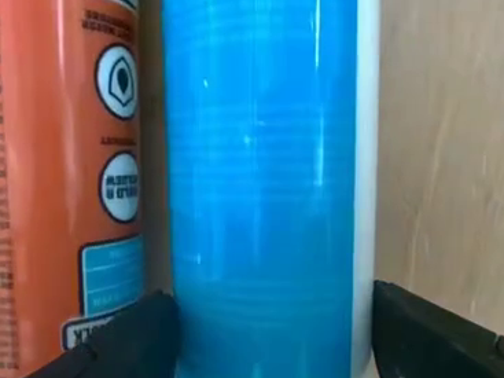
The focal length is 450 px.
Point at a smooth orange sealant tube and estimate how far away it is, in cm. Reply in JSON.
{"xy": [30, 28], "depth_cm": 7.9}
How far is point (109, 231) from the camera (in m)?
0.091
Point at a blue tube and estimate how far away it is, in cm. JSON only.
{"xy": [269, 167], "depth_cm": 7.8}
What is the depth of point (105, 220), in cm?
9.0
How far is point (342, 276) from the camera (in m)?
0.083
